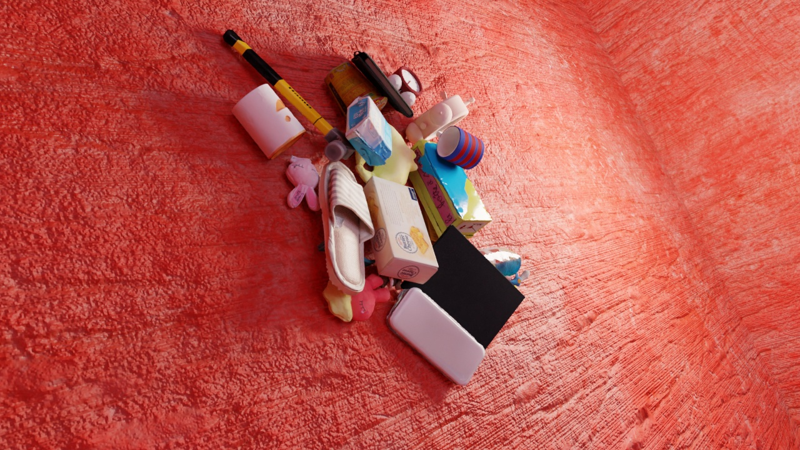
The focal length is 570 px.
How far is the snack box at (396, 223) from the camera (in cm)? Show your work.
Edges: (376, 176), (410, 282)
Actual size ≈ 21.2 cm
Size in pixels = sqrt((410 - 376)^2 + (282 - 176)^2) = 111 px
Distance from the camera = focal length * actual size / size in pixels = 570 * 21.2 / 111 = 108.9 cm
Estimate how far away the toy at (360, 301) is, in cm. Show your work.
Edges: (325, 299), (390, 288)
Actual size ≈ 11.6 cm
Size in pixels = sqrt((390 - 325)^2 + (299 - 288)^2) = 66 px
Distance from the camera = focal length * actual size / size in pixels = 570 * 11.6 / 66 = 100.2 cm
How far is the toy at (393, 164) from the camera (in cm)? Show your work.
Edges: (363, 182), (409, 146)
Actual size ≈ 12.1 cm
Size in pixels = sqrt((409 - 363)^2 + (182 - 146)^2) = 58 px
Distance from the camera = focal length * actual size / size in pixels = 570 * 12.1 / 58 = 118.9 cm
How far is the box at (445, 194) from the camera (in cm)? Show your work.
Edges: (417, 142), (469, 237)
Actual size ≈ 24.1 cm
Size in pixels = sqrt((469 - 417)^2 + (237 - 142)^2) = 108 px
Distance from the camera = focal length * actual size / size in pixels = 570 * 24.1 / 108 = 127.2 cm
